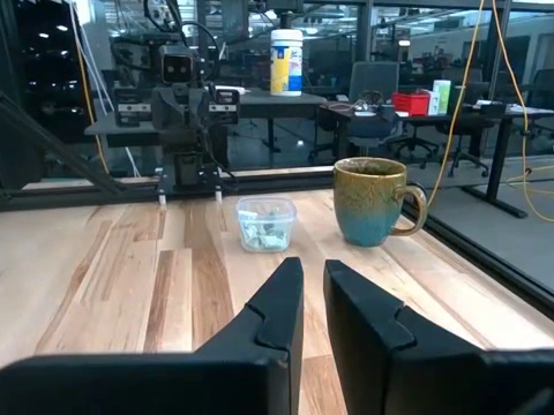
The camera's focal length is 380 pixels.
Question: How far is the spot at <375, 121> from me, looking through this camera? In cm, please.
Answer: 251.9cm

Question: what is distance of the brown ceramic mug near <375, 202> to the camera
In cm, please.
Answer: 50.0cm

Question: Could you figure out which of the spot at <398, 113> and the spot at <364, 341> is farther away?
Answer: the spot at <398, 113>

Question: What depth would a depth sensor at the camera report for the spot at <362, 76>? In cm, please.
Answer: 301.8cm

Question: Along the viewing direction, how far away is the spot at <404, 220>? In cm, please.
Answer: 62.1cm

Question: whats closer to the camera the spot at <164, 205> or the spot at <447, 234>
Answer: the spot at <447, 234>

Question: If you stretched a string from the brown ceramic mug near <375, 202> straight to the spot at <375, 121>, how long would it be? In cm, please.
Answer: 216.6cm

